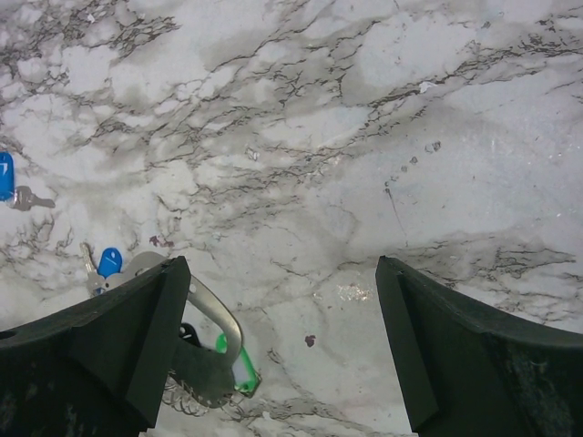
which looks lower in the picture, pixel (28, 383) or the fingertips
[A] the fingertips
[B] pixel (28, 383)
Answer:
[B] pixel (28, 383)
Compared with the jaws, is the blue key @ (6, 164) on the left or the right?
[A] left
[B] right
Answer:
[A] left
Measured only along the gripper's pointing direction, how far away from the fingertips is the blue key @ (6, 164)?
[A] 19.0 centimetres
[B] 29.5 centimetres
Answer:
[A] 19.0 centimetres
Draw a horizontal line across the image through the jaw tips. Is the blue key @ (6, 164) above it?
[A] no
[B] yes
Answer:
[B] yes
